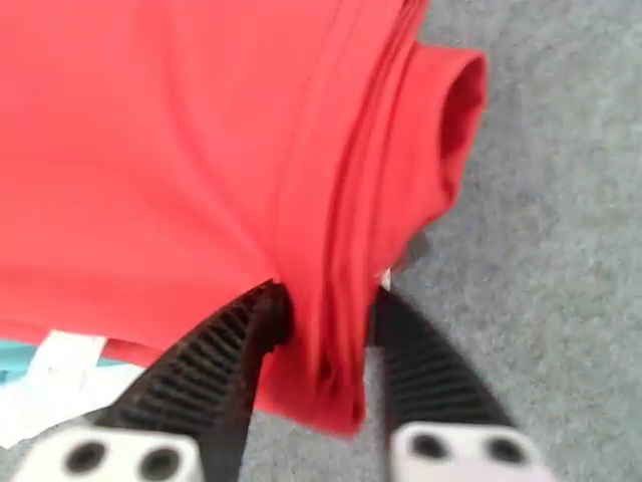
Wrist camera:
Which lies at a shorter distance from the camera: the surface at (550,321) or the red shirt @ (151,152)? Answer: red shirt @ (151,152)
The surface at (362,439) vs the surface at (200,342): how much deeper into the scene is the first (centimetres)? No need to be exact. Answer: 14
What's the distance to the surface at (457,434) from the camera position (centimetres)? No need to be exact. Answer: 8
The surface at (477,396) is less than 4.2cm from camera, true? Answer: No.
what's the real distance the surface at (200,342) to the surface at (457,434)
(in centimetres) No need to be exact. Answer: 6
